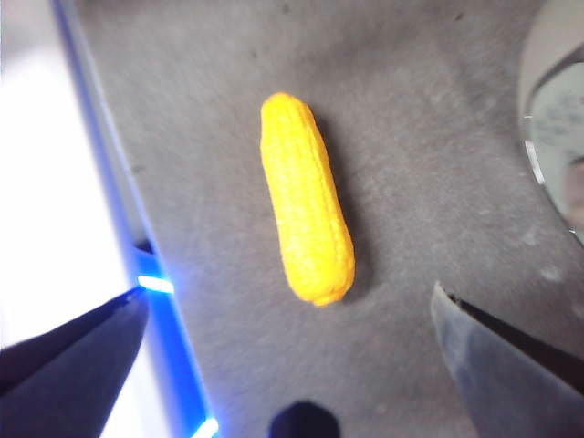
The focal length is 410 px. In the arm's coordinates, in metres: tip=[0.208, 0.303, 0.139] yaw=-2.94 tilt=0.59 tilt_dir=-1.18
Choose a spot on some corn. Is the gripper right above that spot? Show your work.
Corn: pixel (306, 202)
Going straight down, the gripper lands at: (317, 299)
Gap right in the image ≈ -0.006 m
Gap up in the image ≈ 0.053 m
Image right, in the arm's axes = (cos(yaw), sin(yaw)) = (cos(-2.94), sin(-2.94)) = (-0.980, -0.200)
Image up, in the arm's axes = (-sin(yaw), cos(yaw)) = (0.200, -0.980)
Move = gap right × image right + gap up × image up = -0.006 × (-0.980, -0.200) + 0.053 × (0.200, -0.980) = (0.016, -0.051) m
Goal = tip + move = (0.208, 0.303) + (0.016, -0.051) = (0.224, 0.252) m
Length of the move = √(0.016² + (-0.051)²) = 0.053 m
Lined up (within 0.02 m)? 0.053 ≥ 0.02, so no
